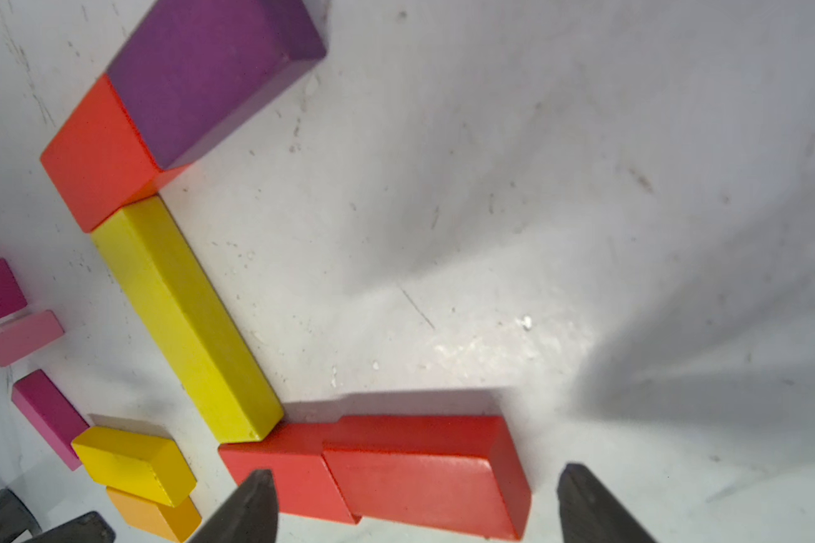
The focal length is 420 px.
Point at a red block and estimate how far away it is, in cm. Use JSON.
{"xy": [436, 473], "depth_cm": 11.8}
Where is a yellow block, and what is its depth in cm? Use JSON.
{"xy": [144, 249], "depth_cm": 13.9}
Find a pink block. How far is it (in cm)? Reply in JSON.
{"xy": [40, 401], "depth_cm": 26.5}
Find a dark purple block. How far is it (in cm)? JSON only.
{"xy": [223, 42], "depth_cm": 9.4}
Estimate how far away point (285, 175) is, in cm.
12.0
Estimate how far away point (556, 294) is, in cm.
9.8
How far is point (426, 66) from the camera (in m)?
0.091
